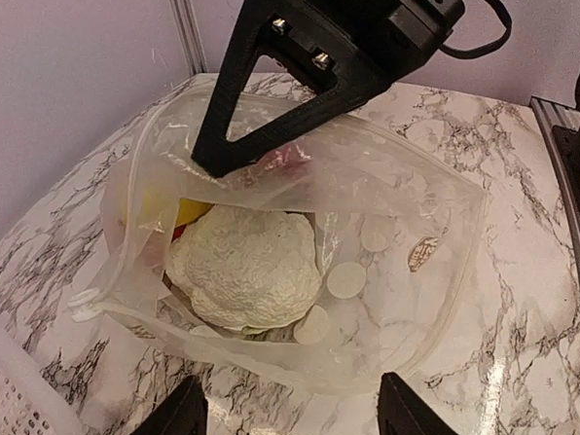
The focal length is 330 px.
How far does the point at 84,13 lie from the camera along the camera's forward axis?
0.426 metres

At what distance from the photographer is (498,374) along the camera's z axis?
0.597ft

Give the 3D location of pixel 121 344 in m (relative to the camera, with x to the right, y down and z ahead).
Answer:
(-0.143, 0.108, 0.239)

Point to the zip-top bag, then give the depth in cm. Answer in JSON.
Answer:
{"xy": [389, 272], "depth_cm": 25.9}

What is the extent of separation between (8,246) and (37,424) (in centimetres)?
29.3

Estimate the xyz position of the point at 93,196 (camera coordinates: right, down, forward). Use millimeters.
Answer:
(-274, -30, 403)

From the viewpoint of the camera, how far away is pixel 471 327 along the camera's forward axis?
0.697 ft

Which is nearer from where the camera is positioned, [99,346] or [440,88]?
[99,346]

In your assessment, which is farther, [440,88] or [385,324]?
[440,88]

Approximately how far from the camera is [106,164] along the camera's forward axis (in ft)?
1.506

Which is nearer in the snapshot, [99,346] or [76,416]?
[76,416]

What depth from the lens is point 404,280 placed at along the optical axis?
25.1cm

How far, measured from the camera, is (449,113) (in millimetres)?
434

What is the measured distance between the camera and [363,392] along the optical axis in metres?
0.194

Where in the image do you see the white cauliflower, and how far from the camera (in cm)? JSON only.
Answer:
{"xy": [243, 268], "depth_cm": 21.3}

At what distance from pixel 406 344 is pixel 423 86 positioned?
18.99 inches

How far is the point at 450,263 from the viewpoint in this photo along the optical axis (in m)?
0.252

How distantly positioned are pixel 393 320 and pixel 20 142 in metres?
0.568

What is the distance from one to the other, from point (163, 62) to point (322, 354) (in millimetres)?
673
